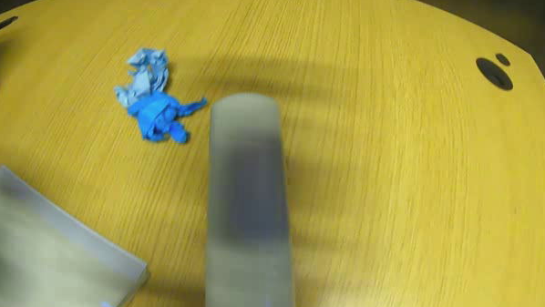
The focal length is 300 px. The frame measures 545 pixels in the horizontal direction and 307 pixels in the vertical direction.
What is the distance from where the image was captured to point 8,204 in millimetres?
165

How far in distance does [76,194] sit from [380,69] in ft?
0.87

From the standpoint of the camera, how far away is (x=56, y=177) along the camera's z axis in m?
0.18

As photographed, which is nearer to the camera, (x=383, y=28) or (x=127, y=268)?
(x=127, y=268)

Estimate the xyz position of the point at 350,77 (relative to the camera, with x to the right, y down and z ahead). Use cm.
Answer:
(6.2, -7.1, 22.2)

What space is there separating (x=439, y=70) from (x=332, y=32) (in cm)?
10.7

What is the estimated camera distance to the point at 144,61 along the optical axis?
0.680 ft

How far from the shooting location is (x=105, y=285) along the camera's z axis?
0.15 meters

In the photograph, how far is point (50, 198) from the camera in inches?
6.91

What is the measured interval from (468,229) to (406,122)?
0.10 meters

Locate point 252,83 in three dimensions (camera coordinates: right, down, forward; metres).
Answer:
(-0.014, -0.061, 0.216)

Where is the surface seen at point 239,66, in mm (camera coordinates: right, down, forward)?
(-25, -80, 223)

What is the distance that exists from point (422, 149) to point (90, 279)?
261 mm

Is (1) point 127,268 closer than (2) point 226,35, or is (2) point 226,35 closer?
(1) point 127,268

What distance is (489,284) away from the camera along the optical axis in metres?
0.16

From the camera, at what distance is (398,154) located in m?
0.20

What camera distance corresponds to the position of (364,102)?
21.4 cm

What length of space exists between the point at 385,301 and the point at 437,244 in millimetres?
59

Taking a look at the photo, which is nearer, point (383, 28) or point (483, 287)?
point (483, 287)

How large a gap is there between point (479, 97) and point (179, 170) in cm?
28.1

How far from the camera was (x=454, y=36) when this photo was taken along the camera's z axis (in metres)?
0.26
